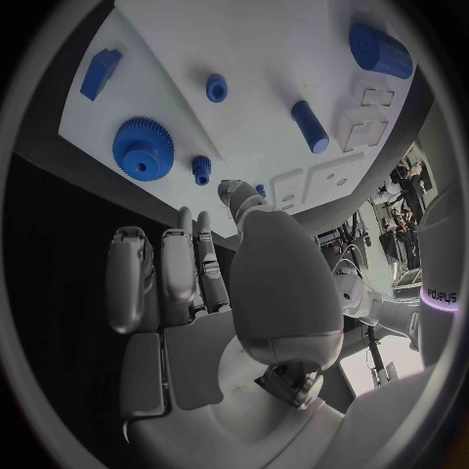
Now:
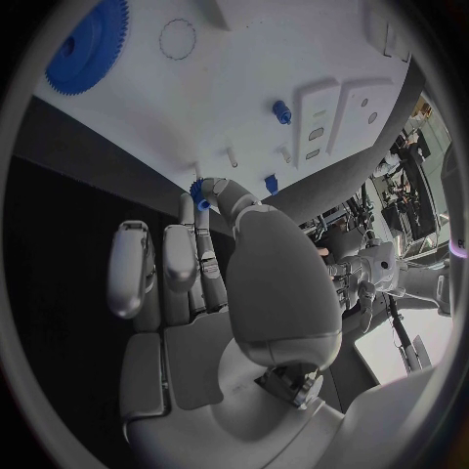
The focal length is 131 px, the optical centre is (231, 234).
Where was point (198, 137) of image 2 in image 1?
[209, 200]
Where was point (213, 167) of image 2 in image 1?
[217, 213]
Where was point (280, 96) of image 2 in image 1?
[260, 182]
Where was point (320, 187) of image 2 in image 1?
[303, 221]
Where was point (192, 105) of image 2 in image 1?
[207, 188]
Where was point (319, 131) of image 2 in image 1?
[291, 195]
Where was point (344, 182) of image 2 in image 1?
[327, 217]
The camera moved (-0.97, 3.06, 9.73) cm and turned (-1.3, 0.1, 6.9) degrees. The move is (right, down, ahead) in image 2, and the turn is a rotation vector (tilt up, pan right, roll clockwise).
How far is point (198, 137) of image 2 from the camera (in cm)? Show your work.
Match in image 1: (209, 200)
Lens distortion: too large to triangulate
Depth ≈ 11.0 cm
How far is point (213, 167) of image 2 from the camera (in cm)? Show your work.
Match in image 1: (217, 213)
Lens distortion: too large to triangulate
Depth ≈ 15.1 cm
